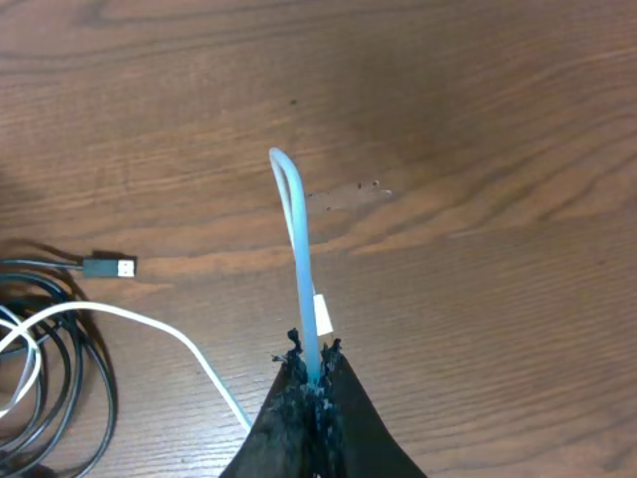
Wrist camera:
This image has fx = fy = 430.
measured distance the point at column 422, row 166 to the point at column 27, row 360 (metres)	0.34
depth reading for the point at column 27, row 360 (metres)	0.32
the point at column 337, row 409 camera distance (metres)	0.07
